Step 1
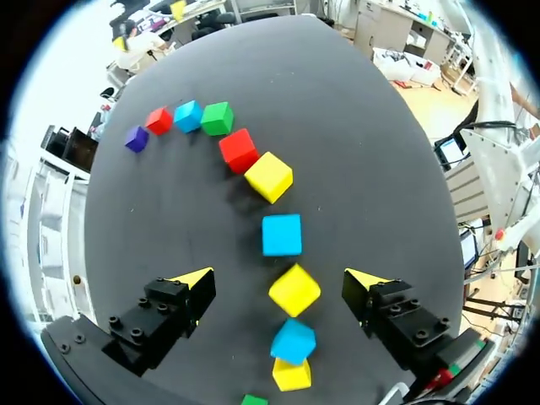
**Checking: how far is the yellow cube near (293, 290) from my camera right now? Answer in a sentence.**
From the look of it, the yellow cube near (293, 290) is 128mm from the camera.

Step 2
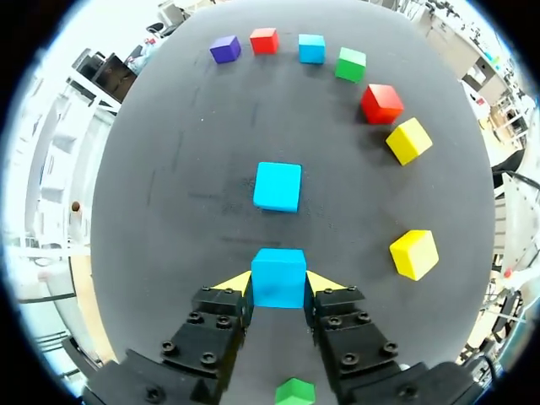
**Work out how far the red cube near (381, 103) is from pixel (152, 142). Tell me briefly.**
Straight-line distance, the red cube near (381, 103) to pixel (152, 142): 261mm.

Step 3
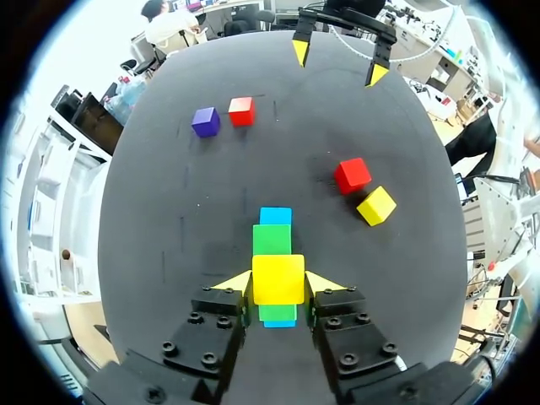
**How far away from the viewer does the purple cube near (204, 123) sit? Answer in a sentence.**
The estimated depth of the purple cube near (204, 123) from the camera is 209mm.

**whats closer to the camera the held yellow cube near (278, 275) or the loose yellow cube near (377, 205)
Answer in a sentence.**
Of the two, the held yellow cube near (278, 275) and the loose yellow cube near (377, 205), the one nearest the camera is the held yellow cube.

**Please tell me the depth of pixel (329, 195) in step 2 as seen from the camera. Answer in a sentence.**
Measured from the camera, pixel (329, 195) in step 2 is 146mm away.

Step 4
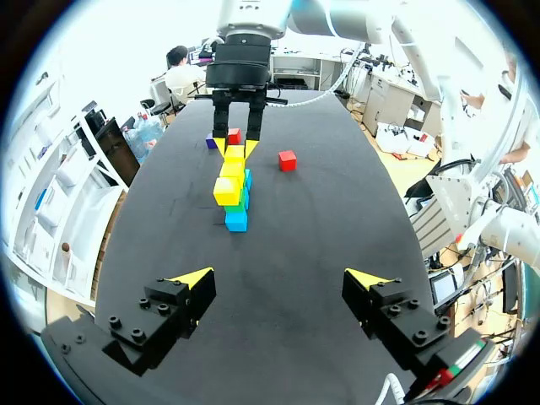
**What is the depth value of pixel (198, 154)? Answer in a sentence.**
The photo places pixel (198, 154) at a depth of 423mm.

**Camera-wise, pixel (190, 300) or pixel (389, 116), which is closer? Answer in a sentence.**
Of pixel (389, 116) and pixel (190, 300), the one nearer the lens is pixel (190, 300).

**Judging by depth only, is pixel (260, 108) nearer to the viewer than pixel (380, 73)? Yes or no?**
yes

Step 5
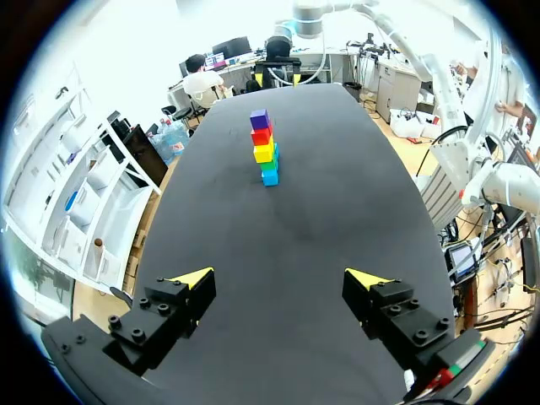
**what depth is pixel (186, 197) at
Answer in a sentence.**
From the lens, pixel (186, 197) is about 429mm away.

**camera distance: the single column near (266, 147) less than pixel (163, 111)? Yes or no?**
yes

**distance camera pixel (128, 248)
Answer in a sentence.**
From the viewpoint of this photo, pixel (128, 248) is 1099mm away.

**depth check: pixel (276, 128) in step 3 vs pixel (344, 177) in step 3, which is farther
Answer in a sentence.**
Measured from the camera, the farther of pixel (276, 128) in step 3 and pixel (344, 177) in step 3 is pixel (276, 128) in step 3.

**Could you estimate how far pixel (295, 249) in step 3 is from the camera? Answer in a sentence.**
Looking through the camera, pixel (295, 249) in step 3 is about 195mm away.

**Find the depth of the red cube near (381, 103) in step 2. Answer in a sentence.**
The red cube near (381, 103) in step 2 is at a depth of 120mm.

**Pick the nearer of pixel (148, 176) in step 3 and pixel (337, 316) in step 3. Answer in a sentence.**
In the comparison between pixel (148, 176) in step 3 and pixel (337, 316) in step 3, the closer to the camera is pixel (337, 316) in step 3.

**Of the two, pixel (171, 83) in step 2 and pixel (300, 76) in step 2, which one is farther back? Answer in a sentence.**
Of pixel (171, 83) in step 2 and pixel (300, 76) in step 2, the one farther from the camera is pixel (171, 83) in step 2.

